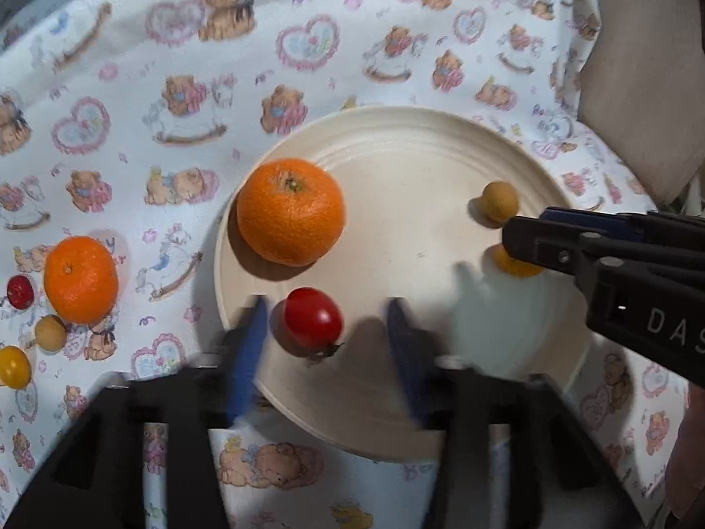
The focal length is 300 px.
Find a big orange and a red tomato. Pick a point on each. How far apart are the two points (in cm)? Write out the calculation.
Big orange: at (290, 212), depth ≈ 12.3 cm
Red tomato: at (312, 317), depth ≈ 11.8 cm
Difference across the image ≈ 4.3 cm
Depth difference = 12.3 - 11.8 = 0.5 cm
Distance = sqrt(difference across the image^2 + depth difference^2) = sqrt(4.3^2 + 0.5^2) = 4.3 cm
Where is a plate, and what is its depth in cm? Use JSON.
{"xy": [425, 143], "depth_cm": 18.8}
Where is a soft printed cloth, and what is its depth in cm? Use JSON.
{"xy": [128, 93], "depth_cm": 11.9}
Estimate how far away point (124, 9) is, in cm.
8.6
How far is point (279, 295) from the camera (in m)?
0.141
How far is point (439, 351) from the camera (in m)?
0.080
